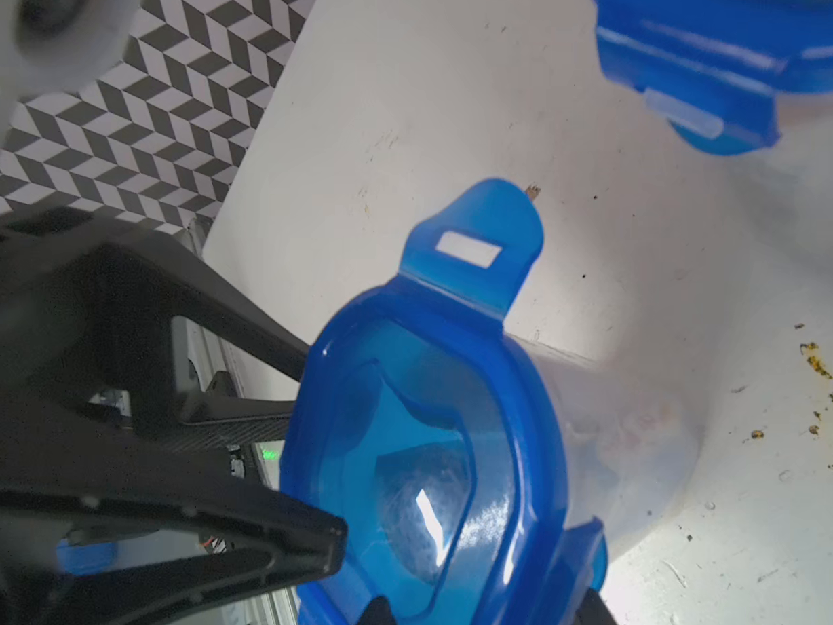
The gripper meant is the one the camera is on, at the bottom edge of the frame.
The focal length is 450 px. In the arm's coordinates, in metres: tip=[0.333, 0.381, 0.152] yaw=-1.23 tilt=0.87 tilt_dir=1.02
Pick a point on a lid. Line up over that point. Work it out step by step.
Lid: pixel (734, 20)
Going straight down, the gripper lands at: (457, 618)
Gap right in the picture: about 0.059 m
Gap up in the picture: about 0.087 m
Picture right, in the arm's axes = (cos(yaw), sin(yaw)) = (cos(-1.23), sin(-1.23)) = (0.334, -0.942)
Picture up, in the arm's axes = (-sin(yaw), cos(yaw)) = (0.942, 0.334)
Move = gap right * picture right + gap up * picture up = 0.059 * (0.334, -0.942) + 0.087 * (0.942, 0.334) = (0.102, -0.027) m
New position = tip + move = (0.333, 0.381) + (0.102, -0.027) = (0.435, 0.354) m
Distance to move = sqrt(0.102^2 + (-0.027)^2) = 0.106 m
Lined up already (within 0.02 m)? 0.106 >= 0.02, so no
